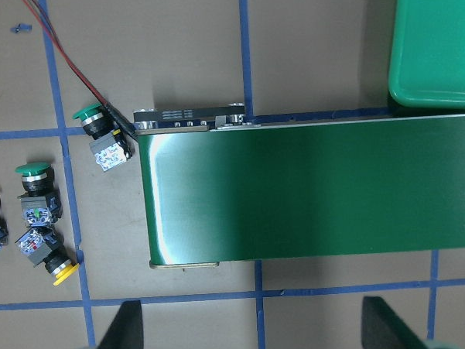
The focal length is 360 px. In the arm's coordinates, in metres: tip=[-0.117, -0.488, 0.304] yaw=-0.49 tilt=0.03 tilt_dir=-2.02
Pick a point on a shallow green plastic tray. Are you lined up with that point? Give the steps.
Shallow green plastic tray: at (428, 72)
Where the gripper would land: (233, 197)
Gap right in the image ~ 0.242 m
Gap up in the image ~ 0.139 m
Image right, in the arm's axes = (cos(yaw), sin(yaw)) = (cos(-0.49), sin(-0.49)) = (0.882, -0.471)
Image up, in the arm's axes = (-sin(yaw), cos(yaw)) = (0.471, 0.882)
Move = gap right * image right + gap up * image up = 0.242 * (0.882, -0.471) + 0.139 * (0.471, 0.882) = (0.279, 0.009) m
Goal = tip + move = (-0.117, -0.488) + (0.279, 0.009) = (0.162, -0.479) m
Distance to move = sqrt(0.279**2 + 0.009**2) = 0.279 m
Lined up (within 0.02 m)? 0.279 >= 0.02, so no
